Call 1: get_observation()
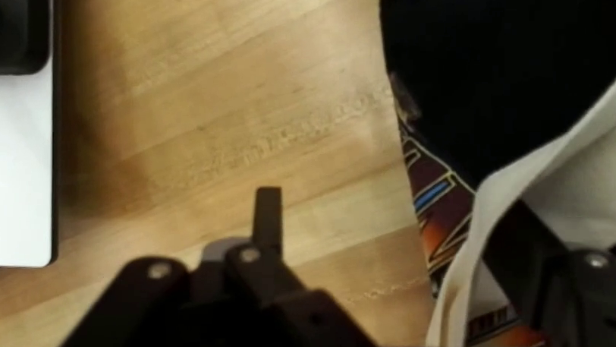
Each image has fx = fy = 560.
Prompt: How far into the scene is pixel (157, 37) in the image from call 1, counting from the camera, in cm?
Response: It's 26.5cm away.

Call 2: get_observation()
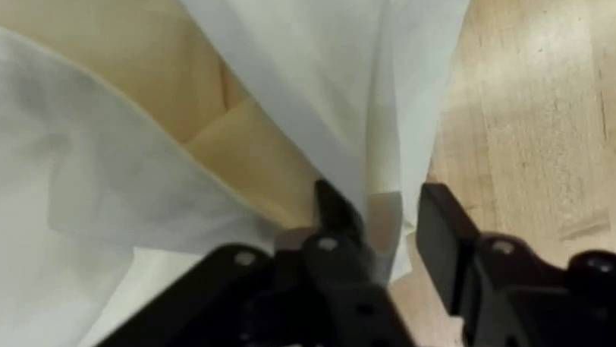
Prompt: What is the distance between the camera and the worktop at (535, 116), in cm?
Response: Close to 25.5cm.

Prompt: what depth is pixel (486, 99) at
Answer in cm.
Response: 24.9cm, roughly.

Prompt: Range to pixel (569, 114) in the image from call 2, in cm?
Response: Approximately 25.8cm.

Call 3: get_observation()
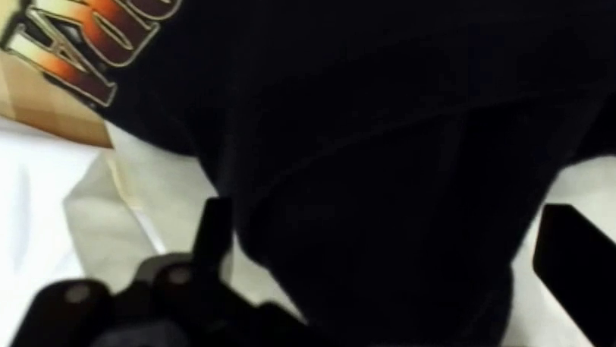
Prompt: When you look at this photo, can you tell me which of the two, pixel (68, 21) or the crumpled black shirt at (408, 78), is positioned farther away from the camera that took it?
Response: Pixel (68, 21) is the farther one.

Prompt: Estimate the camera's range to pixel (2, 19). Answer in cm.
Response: I'd say 18.8cm.

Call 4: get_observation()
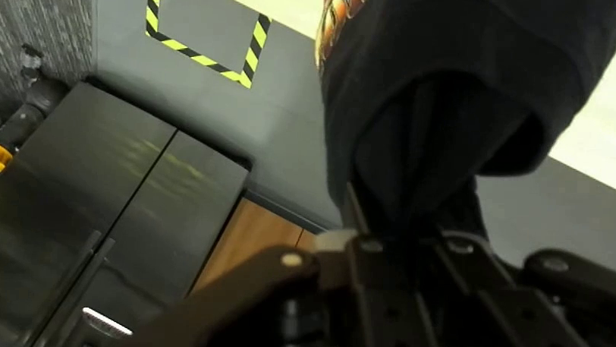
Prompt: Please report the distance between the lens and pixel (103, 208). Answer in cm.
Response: I'd estimate 221.5cm.

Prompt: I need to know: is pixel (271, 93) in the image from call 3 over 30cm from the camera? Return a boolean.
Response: false

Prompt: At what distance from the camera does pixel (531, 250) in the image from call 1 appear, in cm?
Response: Maybe 13.8cm.

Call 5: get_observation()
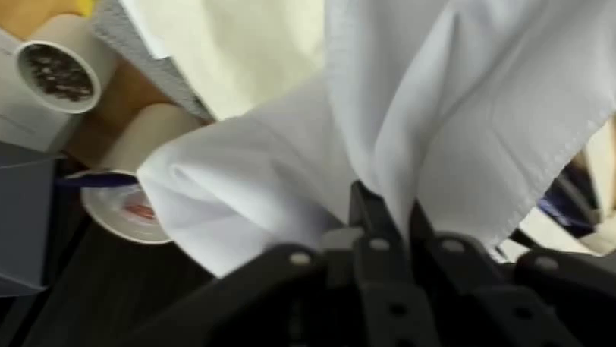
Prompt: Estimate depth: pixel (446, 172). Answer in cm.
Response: The camera is 15.9cm from pixel (446, 172).

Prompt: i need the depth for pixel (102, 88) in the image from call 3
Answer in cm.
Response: Estimated at 19.3cm.

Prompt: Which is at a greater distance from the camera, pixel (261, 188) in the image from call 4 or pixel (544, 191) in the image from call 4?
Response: Pixel (261, 188) in the image from call 4, it's more distant.

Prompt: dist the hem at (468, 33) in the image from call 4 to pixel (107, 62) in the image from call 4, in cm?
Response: The distance is about 242.5cm.

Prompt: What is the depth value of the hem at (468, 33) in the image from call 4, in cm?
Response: 14.9cm.

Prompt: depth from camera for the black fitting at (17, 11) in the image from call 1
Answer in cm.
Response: Approximately 23.2cm.

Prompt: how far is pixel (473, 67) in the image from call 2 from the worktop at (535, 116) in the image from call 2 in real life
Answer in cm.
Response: About 3.9cm, straight-line.

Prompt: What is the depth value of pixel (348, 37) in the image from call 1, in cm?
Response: It's roughly 24.5cm from the lens.

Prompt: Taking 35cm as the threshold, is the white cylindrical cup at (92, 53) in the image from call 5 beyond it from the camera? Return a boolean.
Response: true

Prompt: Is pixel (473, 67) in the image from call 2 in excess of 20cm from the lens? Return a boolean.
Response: true

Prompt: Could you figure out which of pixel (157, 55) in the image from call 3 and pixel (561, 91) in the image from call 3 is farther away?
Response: Pixel (157, 55) in the image from call 3 sits farther back.

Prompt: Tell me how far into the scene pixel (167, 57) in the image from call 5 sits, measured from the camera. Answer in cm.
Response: Close to 45.7cm.

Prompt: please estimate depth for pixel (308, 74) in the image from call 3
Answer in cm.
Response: Around 16.1cm.

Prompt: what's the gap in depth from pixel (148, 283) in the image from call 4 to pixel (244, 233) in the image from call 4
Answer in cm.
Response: 37.2cm farther.

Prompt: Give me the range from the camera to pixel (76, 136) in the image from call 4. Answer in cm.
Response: Somewhere near 229.2cm.

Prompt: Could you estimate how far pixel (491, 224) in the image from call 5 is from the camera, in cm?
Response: Depth: 15.7cm.

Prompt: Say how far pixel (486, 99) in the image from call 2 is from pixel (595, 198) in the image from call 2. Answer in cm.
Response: Somewhere around 7.8cm.

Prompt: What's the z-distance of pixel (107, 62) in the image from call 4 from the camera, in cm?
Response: Maybe 235.4cm.

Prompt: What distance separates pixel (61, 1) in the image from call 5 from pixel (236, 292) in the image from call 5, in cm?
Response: Just about 46.5cm.

